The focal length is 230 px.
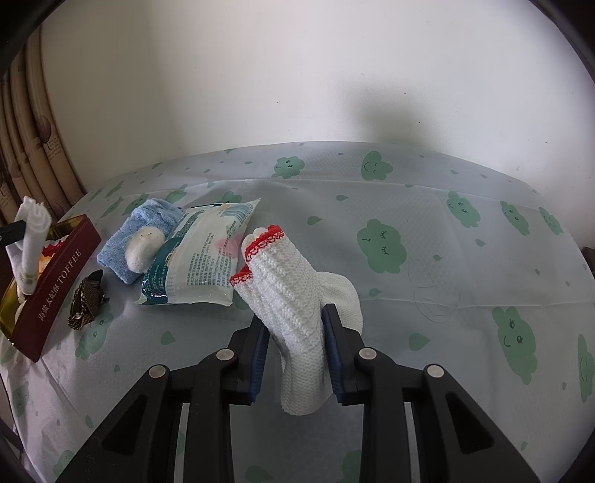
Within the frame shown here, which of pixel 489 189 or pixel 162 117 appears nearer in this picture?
pixel 489 189

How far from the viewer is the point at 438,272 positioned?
0.158 metres

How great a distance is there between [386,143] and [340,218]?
0.664ft

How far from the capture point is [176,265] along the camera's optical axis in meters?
0.158

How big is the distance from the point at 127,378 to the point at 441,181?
15.54 inches

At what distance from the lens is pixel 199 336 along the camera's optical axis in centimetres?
14.6

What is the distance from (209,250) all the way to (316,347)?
0.369ft

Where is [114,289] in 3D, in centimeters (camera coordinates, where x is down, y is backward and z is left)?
(4.0, -18.6, 19.4)

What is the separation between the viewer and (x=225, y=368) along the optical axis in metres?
0.069

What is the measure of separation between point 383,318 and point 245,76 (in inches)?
15.67

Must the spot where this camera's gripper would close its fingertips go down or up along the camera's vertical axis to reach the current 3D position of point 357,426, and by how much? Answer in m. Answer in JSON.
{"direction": "down", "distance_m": 0.057}

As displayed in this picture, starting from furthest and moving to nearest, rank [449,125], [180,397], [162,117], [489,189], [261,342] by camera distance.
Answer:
[162,117] > [449,125] > [489,189] > [261,342] > [180,397]

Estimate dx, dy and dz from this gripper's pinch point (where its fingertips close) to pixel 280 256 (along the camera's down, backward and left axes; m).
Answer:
(-0.035, 0.035, 0.008)

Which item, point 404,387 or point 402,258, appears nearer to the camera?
point 404,387

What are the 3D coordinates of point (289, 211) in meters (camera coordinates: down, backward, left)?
(-0.043, -0.238, 0.007)

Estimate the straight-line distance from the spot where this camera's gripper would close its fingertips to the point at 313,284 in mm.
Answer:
37

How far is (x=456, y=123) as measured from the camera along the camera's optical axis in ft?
0.826

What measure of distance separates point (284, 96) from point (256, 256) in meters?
0.335

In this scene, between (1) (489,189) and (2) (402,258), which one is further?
(1) (489,189)

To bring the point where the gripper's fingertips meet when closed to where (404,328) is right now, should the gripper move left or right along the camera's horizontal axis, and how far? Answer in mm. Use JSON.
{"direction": "right", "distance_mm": 69}

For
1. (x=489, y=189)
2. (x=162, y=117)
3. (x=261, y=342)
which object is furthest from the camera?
(x=162, y=117)

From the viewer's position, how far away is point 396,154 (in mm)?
300

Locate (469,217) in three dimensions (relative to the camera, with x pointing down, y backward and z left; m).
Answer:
(-0.039, -0.200, -0.193)

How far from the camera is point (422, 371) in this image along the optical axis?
0.209ft

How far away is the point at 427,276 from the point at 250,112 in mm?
371

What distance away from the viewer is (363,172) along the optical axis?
281mm

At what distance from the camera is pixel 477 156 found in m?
0.271
